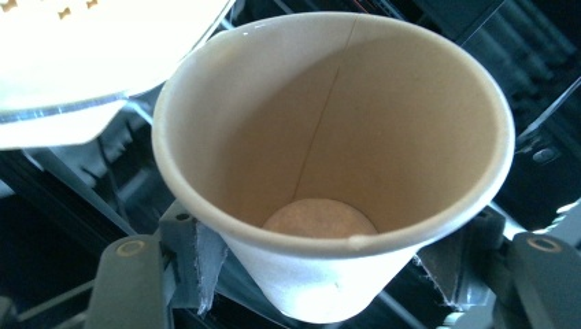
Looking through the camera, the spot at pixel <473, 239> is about seven centimetres away.
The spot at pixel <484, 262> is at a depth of seven centimetres.
